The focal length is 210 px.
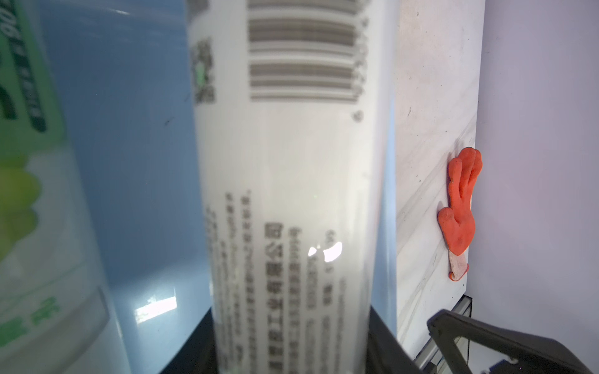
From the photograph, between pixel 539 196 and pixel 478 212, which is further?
pixel 478 212

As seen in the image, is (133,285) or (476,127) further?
(476,127)

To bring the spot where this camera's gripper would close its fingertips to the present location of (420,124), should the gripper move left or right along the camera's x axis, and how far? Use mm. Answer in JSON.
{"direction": "right", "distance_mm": 167}

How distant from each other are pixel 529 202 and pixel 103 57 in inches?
24.38

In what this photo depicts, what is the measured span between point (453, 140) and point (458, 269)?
0.23m

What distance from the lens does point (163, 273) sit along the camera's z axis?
112 millimetres

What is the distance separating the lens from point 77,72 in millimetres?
86

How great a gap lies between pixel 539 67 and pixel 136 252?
0.62 meters

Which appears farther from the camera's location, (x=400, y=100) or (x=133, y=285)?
(x=400, y=100)

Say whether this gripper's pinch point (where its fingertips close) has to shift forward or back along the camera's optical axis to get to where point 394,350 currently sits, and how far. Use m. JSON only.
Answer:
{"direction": "back", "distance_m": 0.040}

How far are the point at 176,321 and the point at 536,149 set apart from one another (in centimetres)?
59.3

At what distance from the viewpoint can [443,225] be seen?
0.34m

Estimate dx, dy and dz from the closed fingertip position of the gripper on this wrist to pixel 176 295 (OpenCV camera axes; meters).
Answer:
(-0.066, 0.008, 0.022)

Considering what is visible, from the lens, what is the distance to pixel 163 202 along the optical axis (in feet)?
0.36

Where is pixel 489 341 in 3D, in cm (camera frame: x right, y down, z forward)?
(12.0, 9.0, 12.9)

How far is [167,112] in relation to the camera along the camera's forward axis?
107 millimetres

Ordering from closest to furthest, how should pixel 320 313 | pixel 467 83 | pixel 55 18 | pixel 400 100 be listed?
pixel 320 313, pixel 55 18, pixel 400 100, pixel 467 83

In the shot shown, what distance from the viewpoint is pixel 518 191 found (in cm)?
41.0

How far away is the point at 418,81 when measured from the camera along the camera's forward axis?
267 mm

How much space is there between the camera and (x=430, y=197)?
317mm

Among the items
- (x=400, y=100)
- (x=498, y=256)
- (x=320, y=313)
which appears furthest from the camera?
(x=498, y=256)

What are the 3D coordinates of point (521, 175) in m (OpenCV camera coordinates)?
(0.437, -0.017, 0.404)

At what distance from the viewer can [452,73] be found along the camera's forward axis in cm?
33.0

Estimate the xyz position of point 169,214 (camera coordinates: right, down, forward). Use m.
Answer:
(-0.067, 0.015, 0.111)

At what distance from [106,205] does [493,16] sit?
0.64 m

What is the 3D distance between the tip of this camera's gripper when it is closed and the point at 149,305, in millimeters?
78

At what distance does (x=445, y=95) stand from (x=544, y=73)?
0.732 ft
